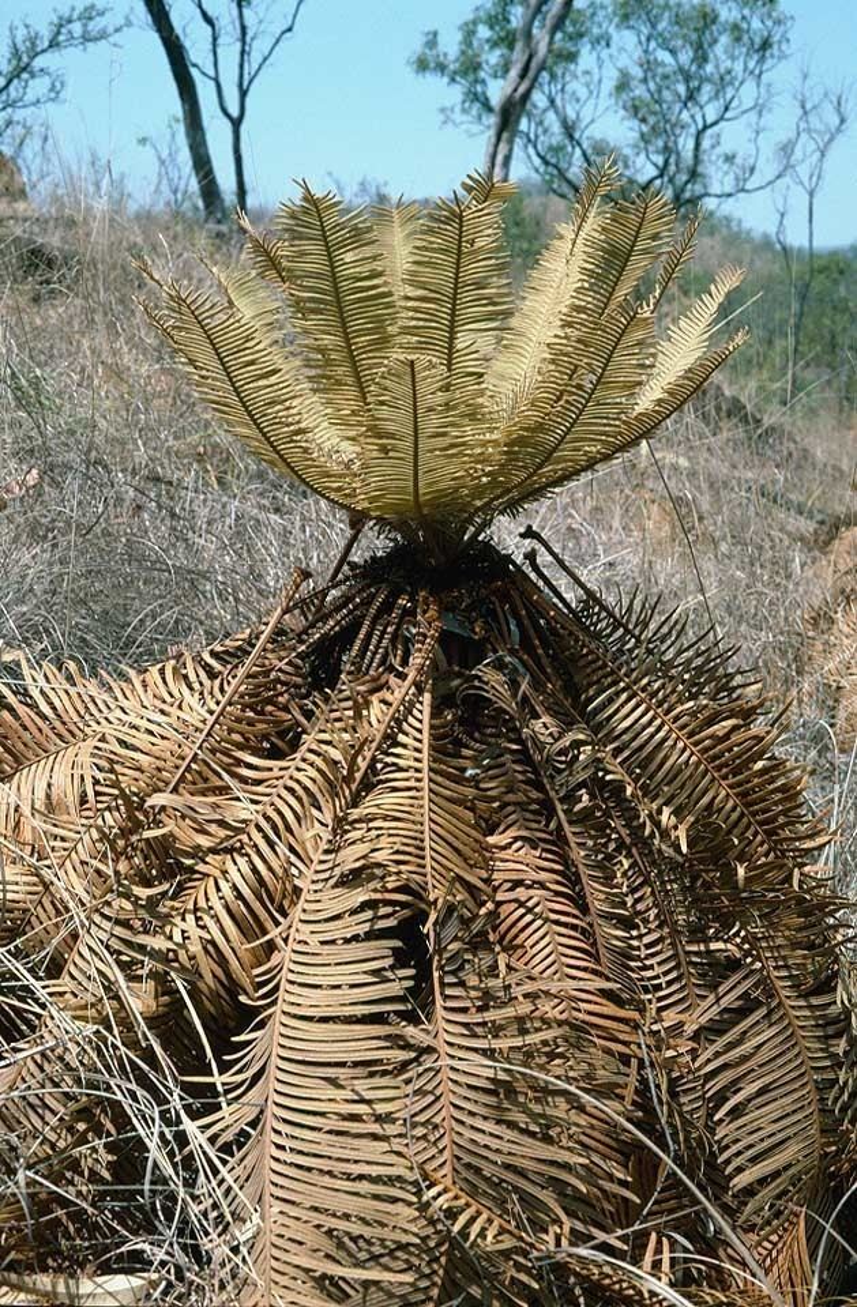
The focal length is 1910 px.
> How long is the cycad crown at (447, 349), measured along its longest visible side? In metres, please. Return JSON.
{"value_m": 0.92}
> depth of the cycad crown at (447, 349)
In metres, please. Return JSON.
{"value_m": 3.13}
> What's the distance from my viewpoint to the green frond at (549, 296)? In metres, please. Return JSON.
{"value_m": 3.44}
